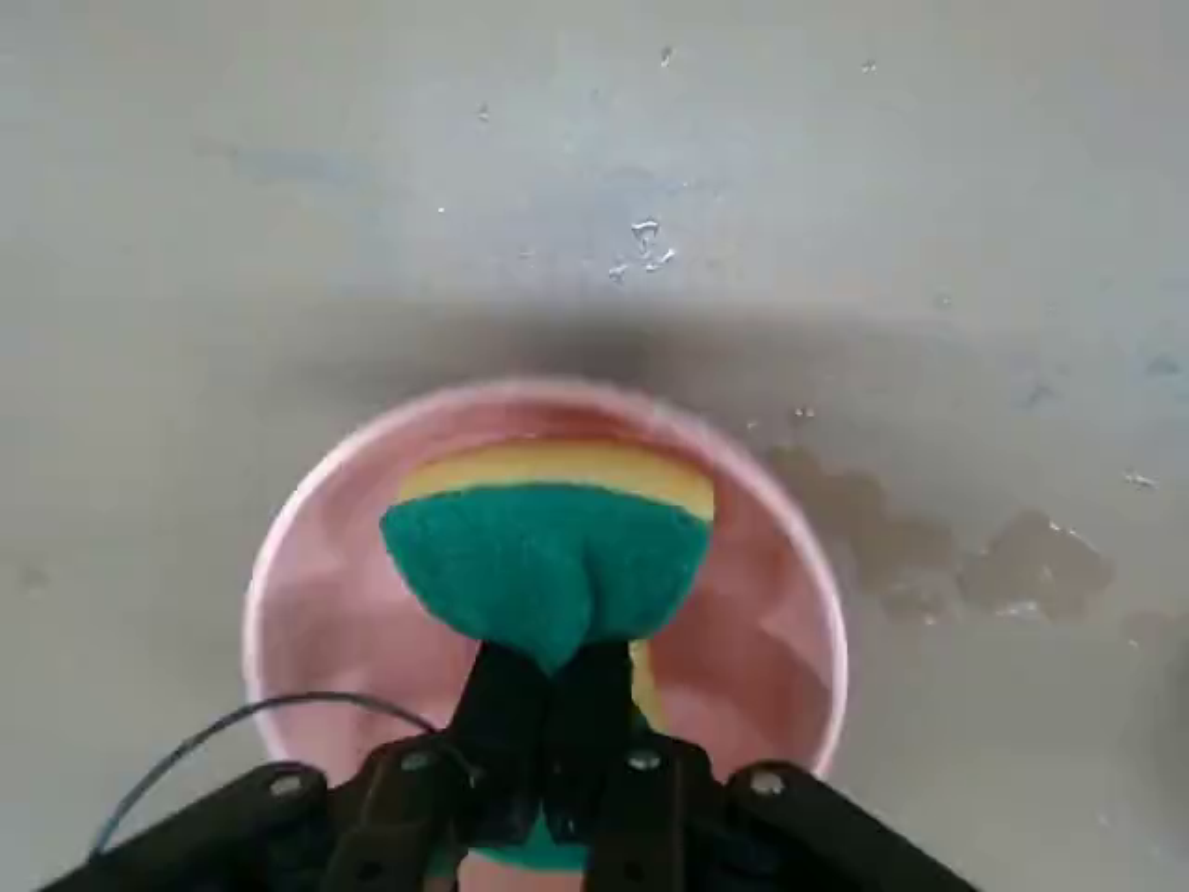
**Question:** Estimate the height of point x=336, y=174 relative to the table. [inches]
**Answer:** 0

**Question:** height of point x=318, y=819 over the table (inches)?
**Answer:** 5

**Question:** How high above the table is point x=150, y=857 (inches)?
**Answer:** 5

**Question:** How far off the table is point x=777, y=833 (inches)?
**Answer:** 5

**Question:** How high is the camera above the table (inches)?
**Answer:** 8

